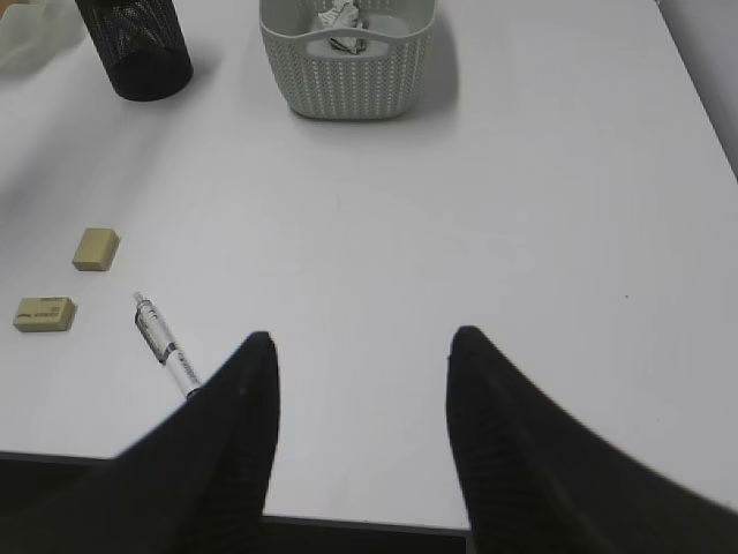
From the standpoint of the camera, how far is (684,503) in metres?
0.063

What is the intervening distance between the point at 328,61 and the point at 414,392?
272 millimetres

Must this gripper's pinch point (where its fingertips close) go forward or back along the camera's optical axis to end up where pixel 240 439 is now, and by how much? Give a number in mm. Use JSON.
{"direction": "back", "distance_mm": 33}

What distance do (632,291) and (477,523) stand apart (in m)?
0.345

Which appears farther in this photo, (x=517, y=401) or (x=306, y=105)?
(x=306, y=105)

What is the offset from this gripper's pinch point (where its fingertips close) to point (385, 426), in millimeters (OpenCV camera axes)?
(10, 78, 224)

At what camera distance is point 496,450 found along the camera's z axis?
0.087 metres

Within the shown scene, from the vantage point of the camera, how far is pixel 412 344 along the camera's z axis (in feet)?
1.241

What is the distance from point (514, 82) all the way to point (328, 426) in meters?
0.375

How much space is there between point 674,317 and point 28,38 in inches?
26.21

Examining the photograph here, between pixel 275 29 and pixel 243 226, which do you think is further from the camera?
pixel 275 29

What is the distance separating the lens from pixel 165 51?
519mm

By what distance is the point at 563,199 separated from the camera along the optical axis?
0.456m

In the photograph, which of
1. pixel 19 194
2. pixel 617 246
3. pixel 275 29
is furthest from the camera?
pixel 275 29

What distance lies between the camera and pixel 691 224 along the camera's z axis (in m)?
0.438

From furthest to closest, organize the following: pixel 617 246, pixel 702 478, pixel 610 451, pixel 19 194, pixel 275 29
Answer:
1. pixel 275 29
2. pixel 19 194
3. pixel 617 246
4. pixel 702 478
5. pixel 610 451

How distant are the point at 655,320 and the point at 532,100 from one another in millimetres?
240

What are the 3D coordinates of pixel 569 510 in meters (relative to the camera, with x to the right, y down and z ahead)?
(0.021, 0.027, 0.062)

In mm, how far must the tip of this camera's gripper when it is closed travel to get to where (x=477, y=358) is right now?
28

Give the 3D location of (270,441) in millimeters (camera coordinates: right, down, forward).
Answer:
(-20, 36, 110)

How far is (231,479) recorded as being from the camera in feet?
0.271

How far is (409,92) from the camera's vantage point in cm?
49.9

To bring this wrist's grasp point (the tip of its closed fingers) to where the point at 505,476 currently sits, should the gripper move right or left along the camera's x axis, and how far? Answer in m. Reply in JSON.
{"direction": "right", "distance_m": 0.021}

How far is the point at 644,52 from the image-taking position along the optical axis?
0.571m

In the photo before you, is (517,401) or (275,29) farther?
(275,29)

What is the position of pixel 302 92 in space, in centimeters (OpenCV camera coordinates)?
(-6.0, -14.1, 49.1)

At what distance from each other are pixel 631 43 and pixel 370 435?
483 millimetres
